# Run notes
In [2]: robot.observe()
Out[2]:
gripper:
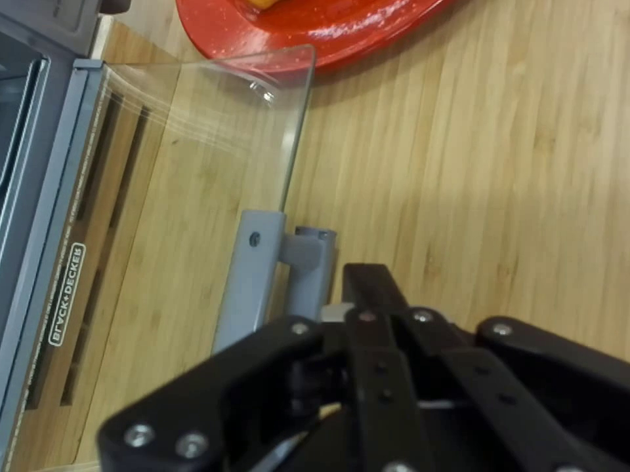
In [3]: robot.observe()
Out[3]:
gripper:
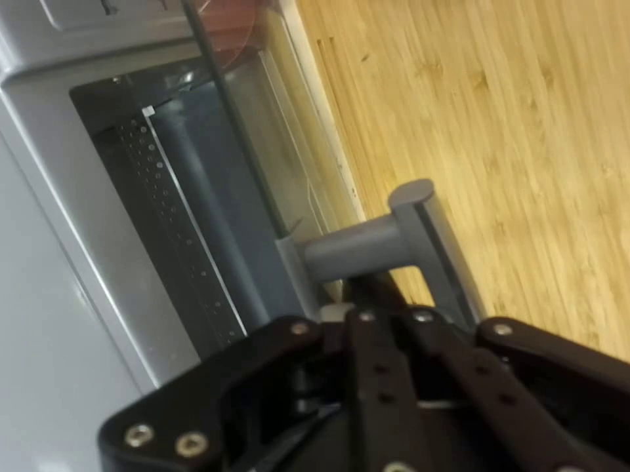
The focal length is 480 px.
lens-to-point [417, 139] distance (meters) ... 0.370
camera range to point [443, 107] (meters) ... 0.354
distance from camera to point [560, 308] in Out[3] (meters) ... 0.378
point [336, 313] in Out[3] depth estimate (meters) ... 0.153
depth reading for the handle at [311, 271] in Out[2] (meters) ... 0.240
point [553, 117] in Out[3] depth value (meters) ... 0.332
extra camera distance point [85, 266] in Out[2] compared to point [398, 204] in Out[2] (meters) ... 0.077
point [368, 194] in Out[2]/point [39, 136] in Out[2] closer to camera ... point [368, 194] in Out[2]
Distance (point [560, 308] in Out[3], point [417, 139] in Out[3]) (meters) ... 0.168
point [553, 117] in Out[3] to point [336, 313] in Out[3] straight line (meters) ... 0.256
